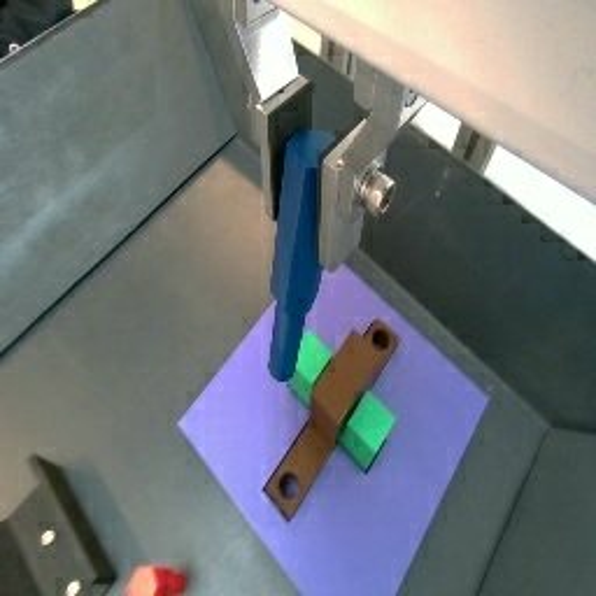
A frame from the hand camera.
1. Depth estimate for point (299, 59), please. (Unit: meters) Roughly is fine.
Roughly 0.46 m.
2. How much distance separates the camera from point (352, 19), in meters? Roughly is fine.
Point (352, 19) sits about 0.08 m away.
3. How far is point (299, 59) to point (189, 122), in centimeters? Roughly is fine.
It comes to 20 cm.
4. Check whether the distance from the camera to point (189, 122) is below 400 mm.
No
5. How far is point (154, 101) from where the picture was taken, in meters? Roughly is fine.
Its depth is about 0.53 m.
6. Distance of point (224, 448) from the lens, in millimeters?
About 362 mm.
